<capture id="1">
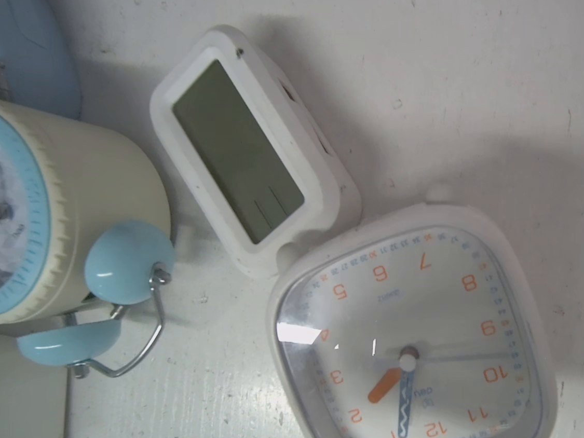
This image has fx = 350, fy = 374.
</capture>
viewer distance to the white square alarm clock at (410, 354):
11.3 centimeters
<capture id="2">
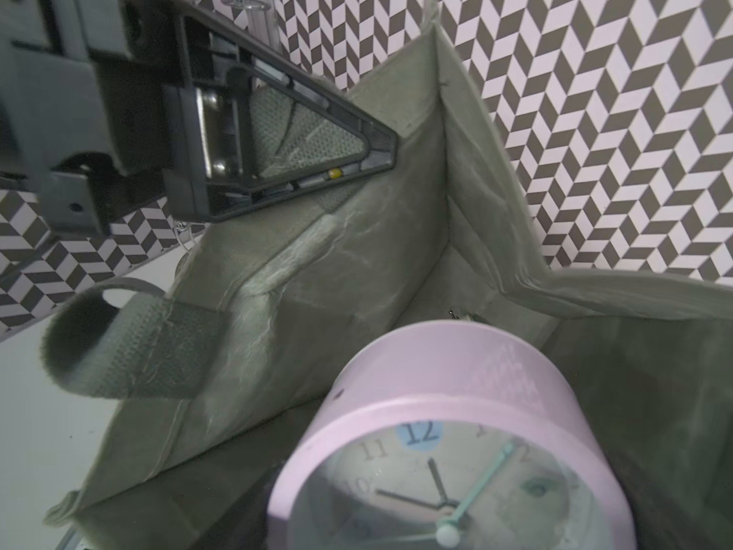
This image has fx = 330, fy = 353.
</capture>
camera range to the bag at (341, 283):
22.7 centimeters
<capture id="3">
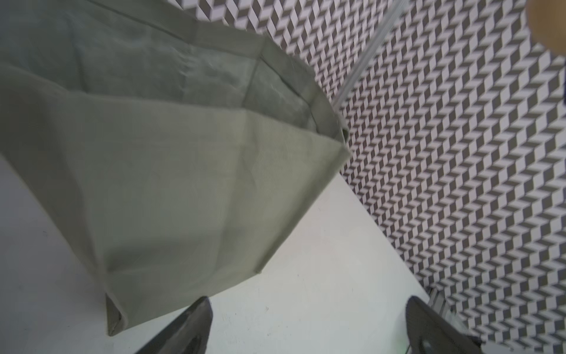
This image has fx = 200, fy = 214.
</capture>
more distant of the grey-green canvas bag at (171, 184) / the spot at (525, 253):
The spot at (525, 253)
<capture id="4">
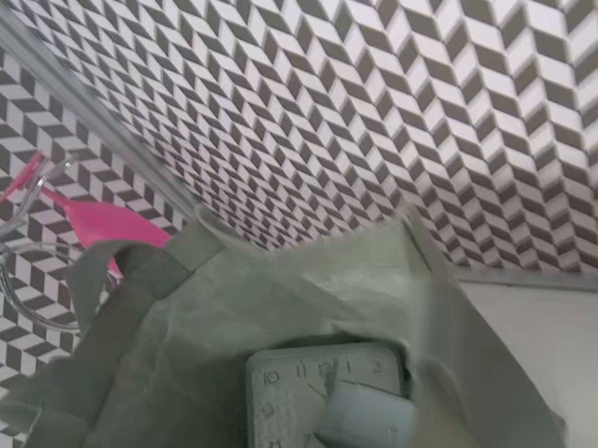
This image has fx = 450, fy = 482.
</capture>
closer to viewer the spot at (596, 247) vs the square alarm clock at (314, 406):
The square alarm clock at (314, 406)
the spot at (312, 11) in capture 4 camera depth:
42.5 centimeters
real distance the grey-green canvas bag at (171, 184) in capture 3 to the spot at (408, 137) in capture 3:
71.2 centimeters
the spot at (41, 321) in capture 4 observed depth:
77.0 centimeters
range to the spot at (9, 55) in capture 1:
19.8 centimeters
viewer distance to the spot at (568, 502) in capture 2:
6.9 centimeters
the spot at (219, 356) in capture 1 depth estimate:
18.4 centimeters
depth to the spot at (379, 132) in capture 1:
15.7 centimeters
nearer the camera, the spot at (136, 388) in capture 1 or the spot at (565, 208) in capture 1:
The spot at (565, 208) in capture 1
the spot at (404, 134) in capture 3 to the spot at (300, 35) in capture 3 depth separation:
12.9 centimeters
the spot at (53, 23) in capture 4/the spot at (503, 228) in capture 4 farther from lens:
The spot at (53, 23) in capture 4
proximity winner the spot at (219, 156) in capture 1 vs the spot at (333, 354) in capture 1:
The spot at (333, 354) in capture 1
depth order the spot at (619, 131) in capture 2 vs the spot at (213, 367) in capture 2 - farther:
The spot at (619, 131) in capture 2
